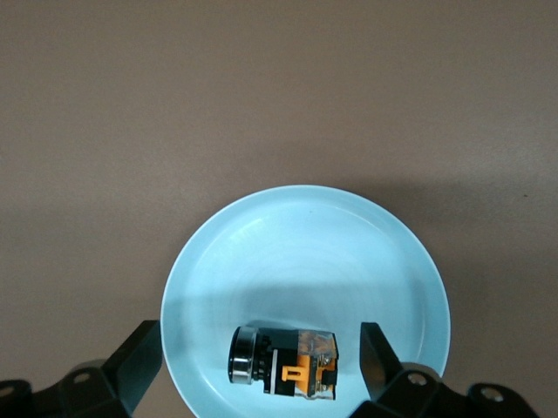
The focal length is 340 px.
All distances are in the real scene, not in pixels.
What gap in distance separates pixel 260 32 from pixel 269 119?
0.059 metres

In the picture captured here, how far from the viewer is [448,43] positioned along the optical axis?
8.68 inches

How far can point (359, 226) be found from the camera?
222mm

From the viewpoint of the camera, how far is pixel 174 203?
9.28 inches

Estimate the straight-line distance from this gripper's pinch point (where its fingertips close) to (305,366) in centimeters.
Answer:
5.5

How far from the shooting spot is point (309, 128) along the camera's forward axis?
22.8 cm

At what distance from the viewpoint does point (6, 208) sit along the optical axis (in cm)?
24.2

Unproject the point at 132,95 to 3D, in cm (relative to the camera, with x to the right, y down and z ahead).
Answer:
(-10.3, -8.2, 23.3)

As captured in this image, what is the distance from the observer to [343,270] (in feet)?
0.749

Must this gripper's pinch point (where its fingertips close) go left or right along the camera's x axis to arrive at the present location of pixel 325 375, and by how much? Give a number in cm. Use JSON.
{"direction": "right", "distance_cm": 3.7}

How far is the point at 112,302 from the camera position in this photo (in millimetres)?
242

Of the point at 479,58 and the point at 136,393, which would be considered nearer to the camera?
the point at 136,393

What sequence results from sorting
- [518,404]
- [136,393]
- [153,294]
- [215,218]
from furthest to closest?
[153,294]
[215,218]
[136,393]
[518,404]

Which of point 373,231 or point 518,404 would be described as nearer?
point 518,404

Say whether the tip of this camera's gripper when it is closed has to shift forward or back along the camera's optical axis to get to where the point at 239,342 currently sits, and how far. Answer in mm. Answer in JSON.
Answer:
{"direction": "forward", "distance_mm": 47}

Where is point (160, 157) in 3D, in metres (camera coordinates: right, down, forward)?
(-0.084, -0.039, 0.235)

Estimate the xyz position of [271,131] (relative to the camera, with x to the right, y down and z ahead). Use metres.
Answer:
(-0.007, -0.056, 0.230)

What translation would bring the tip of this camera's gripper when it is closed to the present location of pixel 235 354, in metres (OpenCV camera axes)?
(-0.018, 0.026, 0.044)

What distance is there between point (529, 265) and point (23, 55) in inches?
14.87

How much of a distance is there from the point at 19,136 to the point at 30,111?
1.9 cm

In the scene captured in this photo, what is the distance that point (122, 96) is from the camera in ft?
0.767

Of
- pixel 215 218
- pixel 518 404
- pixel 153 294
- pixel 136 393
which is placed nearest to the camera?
pixel 518 404

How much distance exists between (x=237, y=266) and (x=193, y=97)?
119 millimetres

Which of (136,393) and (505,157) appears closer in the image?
(136,393)

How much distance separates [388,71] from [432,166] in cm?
7.0

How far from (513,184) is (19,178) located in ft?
1.125

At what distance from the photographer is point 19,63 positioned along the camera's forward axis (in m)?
0.236
